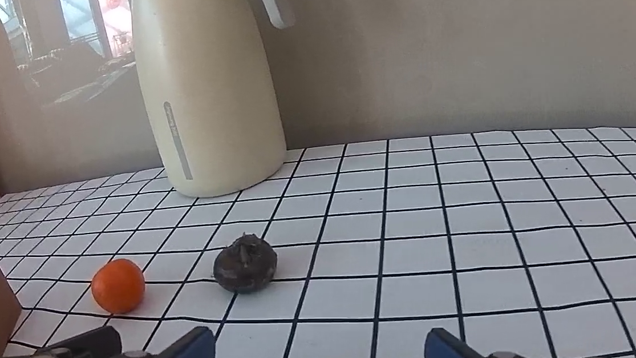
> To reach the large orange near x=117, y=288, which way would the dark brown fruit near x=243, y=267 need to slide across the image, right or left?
Left.
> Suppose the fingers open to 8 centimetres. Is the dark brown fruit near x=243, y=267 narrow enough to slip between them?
Yes.
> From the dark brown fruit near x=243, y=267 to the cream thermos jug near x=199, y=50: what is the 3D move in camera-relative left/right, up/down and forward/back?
6.0 centimetres to the left; 18.7 centimetres up; 7.9 centimetres forward.
